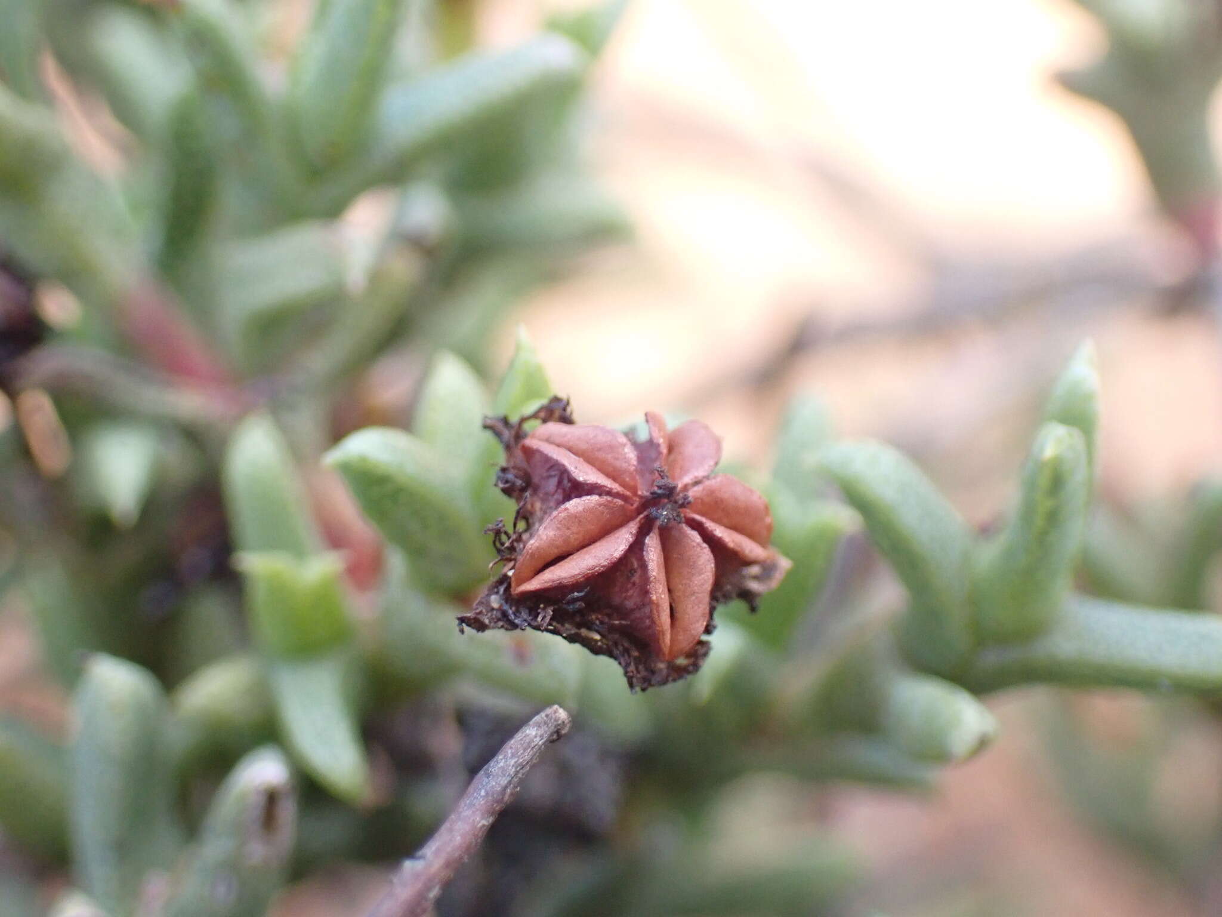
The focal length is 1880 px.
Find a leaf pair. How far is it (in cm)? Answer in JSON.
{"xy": [297, 609], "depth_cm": 5.2}
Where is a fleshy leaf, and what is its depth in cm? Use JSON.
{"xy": [453, 108], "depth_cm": 5.6}
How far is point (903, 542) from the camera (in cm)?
4.9
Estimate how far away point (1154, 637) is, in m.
0.050
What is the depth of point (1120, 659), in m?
0.050
